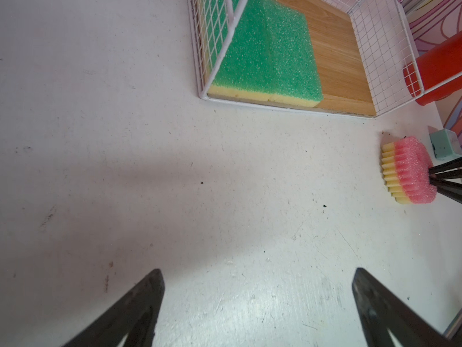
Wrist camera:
How far past the fingertips, in the pointing direction, is the pink sponge at (x=407, y=160)?
=> 21.4 centimeters
How far should you strafe to line up with the pink sponge at (x=407, y=160)?
=> 23.5 centimeters to the right
